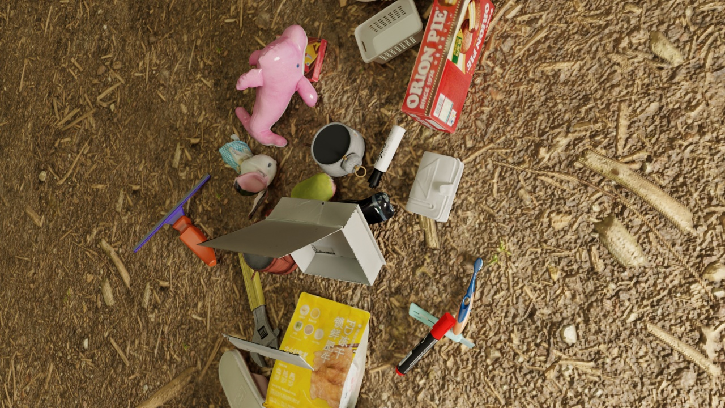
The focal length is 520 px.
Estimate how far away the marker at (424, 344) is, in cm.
88.4
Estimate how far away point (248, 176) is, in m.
1.066
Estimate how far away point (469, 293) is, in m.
0.857
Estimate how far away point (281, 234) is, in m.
0.770
